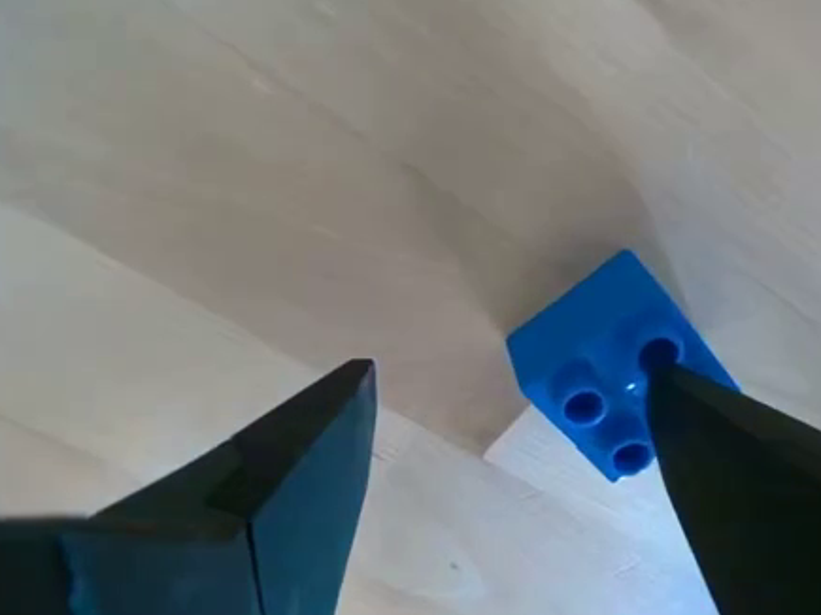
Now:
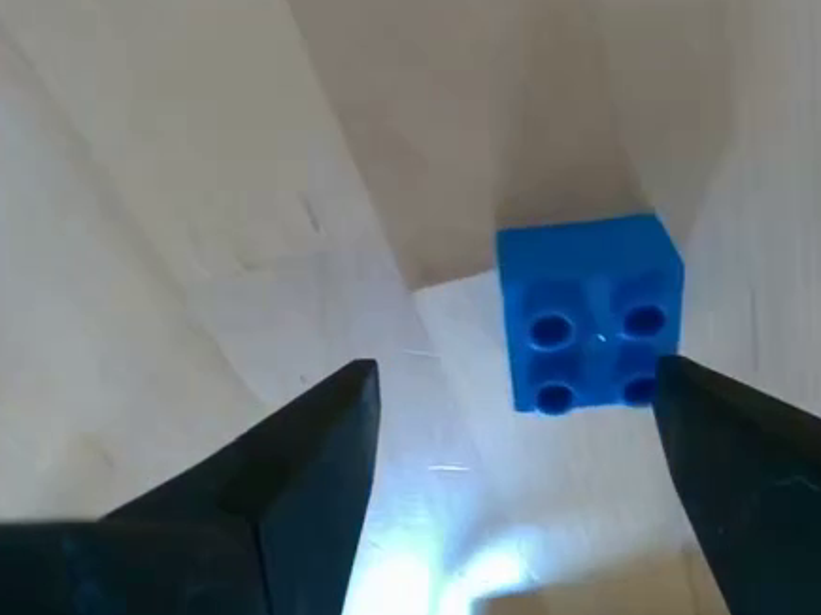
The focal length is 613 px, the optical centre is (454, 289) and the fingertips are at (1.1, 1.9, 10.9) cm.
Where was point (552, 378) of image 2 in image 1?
[617, 442]
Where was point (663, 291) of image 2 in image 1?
[661, 319]
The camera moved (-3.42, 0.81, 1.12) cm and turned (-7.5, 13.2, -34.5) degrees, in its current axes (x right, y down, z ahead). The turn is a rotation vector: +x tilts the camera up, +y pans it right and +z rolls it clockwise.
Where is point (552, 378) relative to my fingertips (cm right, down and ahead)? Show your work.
Same point in image 1: (617, 442)
Lens distortion: small
Without the rotation = (617, 442) rotated by (7.5, -13.2, 34.5) degrees = (391, 383)
Parallax in x = 391 − 552 = -161 px
Pixels from centre = 391 − 454 = -63 px
Depth = (focal length × move right − pixels from centre × move ahead) ÷ parallax = (613 × (-3.42) − (-63) × 1.12) ÷ (-161) = (-2096.46 − (-70.56)) ÷ (-161) = -2025.9 ÷ (-161) = 12.6 cm
Right of the camera = (x − centre x) × depth ÷ focal length = (552 − 454) × 12.6 ÷ 613 = 2.0 cm
Down from the camera = (y − centre y) × depth ÷ focal length = (378 − 289) × 12.6 ÷ 613 = 1.8 cm
From the fingertips = (right, down, depth) − fingertips = (2.0, 1.8, 12.6) − (1.1, 1.9, 10.9) = (0.9, -0.1, 1.7) cm
Would closing now pinch that exact spot? no
